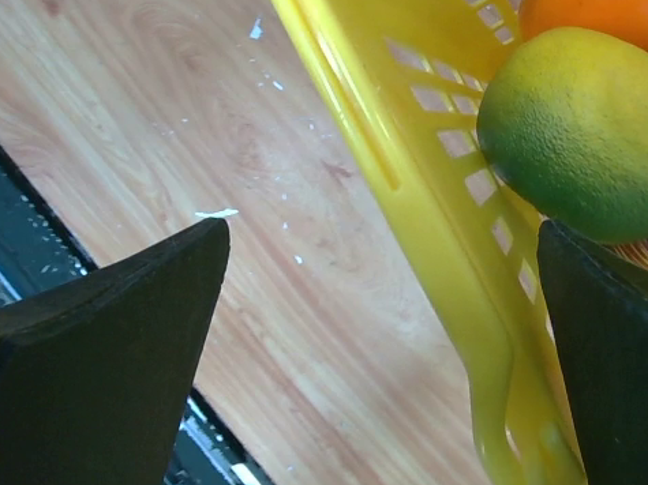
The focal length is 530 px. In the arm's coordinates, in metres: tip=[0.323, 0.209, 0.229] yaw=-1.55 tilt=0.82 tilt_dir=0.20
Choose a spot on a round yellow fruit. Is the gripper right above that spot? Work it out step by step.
Round yellow fruit: at (596, 134)
Spot straight below the gripper: (453, 175)
Error right in the picture ≈ 0.060 m
Error up in the picture ≈ 0.028 m
Picture right, in the arm's axes = (cos(yaw), sin(yaw)) = (cos(-1.55), sin(-1.55)) = (0.021, -1.000)
Picture up, in the arm's axes = (-sin(yaw), cos(yaw)) = (1.000, 0.021)
Move = error right × picture right + error up × picture up = 0.060 × (0.021, -1.000) + 0.028 × (1.000, 0.021) = (0.029, -0.059) m
New position = tip + move = (0.323, 0.209) + (0.029, -0.059) = (0.352, 0.150) m
Distance to move = √(0.029² + (-0.059)²) = 0.066 m
Lined up (within 0.02 m)? 0.066 ≥ 0.02, so no
